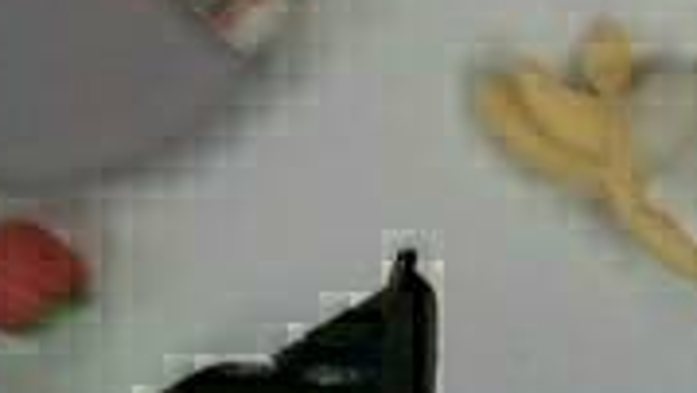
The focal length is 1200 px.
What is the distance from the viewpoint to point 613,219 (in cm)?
52.4

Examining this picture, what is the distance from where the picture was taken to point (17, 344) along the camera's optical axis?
55.9 cm

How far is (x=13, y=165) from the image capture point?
527 mm

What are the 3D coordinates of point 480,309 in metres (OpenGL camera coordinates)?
(0.059, -0.050, -0.535)

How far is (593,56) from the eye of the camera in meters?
0.51

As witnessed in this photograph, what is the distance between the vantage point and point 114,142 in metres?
0.52

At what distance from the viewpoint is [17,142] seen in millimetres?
525

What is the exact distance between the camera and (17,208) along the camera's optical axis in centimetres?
54.2

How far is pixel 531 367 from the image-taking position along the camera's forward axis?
533 mm

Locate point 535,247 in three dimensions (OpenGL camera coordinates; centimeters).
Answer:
(8.3, -2.3, -53.1)

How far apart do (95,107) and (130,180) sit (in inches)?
1.45

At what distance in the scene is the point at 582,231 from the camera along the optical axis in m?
0.53

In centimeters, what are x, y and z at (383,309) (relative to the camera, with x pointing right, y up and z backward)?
(0.4, -1.3, -14.5)
